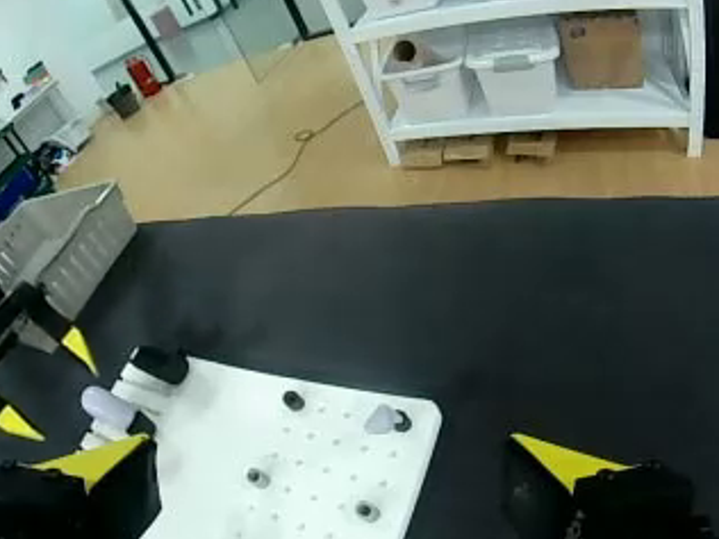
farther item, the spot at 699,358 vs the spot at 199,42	the spot at 199,42
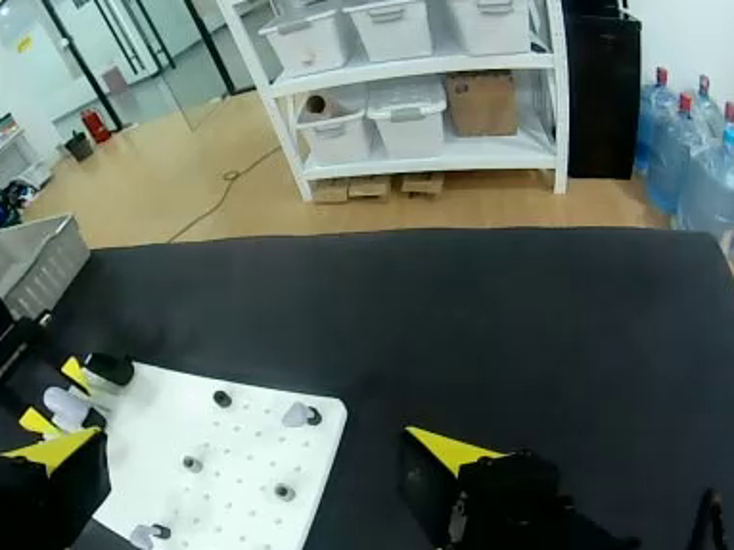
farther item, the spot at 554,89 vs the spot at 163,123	the spot at 163,123
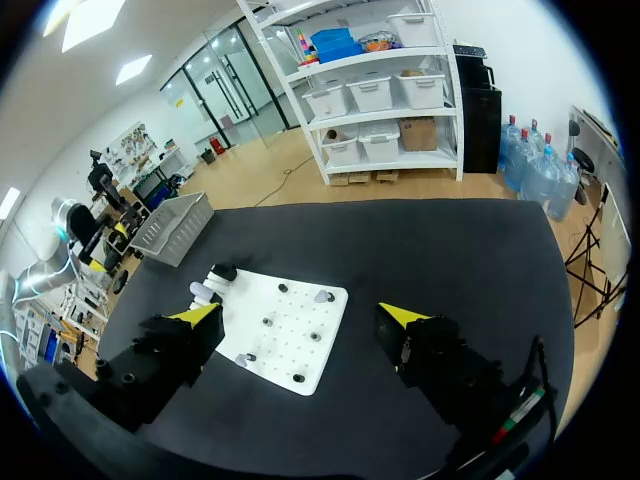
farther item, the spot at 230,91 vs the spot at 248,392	the spot at 230,91
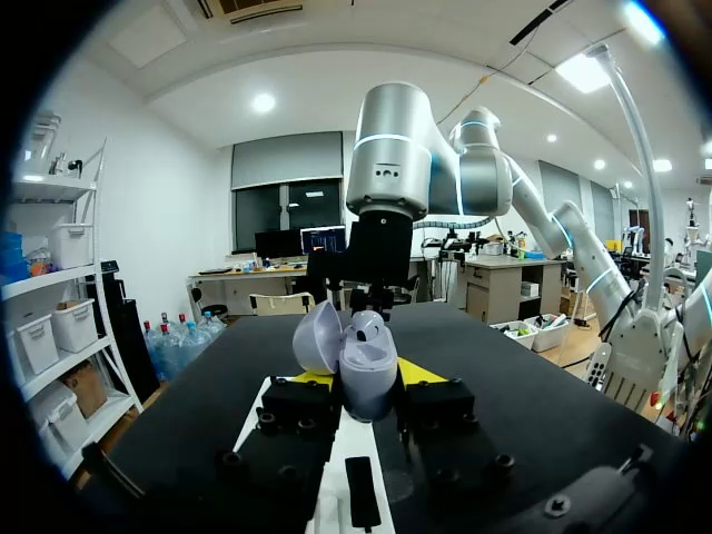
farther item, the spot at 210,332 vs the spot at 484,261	the spot at 484,261
